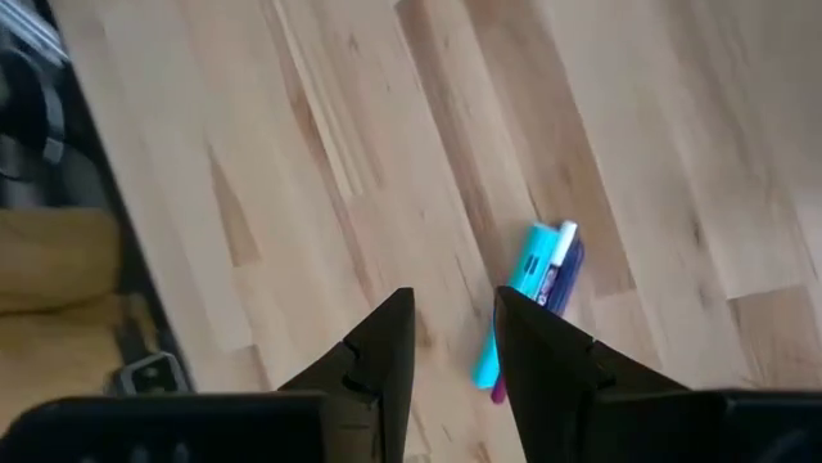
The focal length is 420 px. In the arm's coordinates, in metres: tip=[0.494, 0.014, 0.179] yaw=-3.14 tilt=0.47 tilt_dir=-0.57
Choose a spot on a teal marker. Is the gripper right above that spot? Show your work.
Teal marker: pixel (543, 237)
Going straight down, the gripper lands at: (540, 235)
Offset right in the picture ≈ 0.003 m
Offset up in the picture ≈ -0.001 m
Picture right, in the arm's axes = (cos(yaw), sin(yaw)) = (cos(-3.14), sin(-3.14)) = (-1.000, -0.002)
Picture up, in the arm's axes = (-sin(yaw), cos(yaw)) = (0.002, -1.000)
Move = offset right × picture right + offset up × picture up = 0.003 × (-1.000, -0.002) + (-0.001) × (0.002, -1.000) = (-0.003, 0.001) m
Target = tip + move = (0.494, 0.014) + (-0.003, 0.001) = (0.491, 0.015) m
Distance to move = √((-0.003)² + 0.001²) = 0.003 m
Lined up (within 0.02 m)? 0.003 < 0.02, so yes
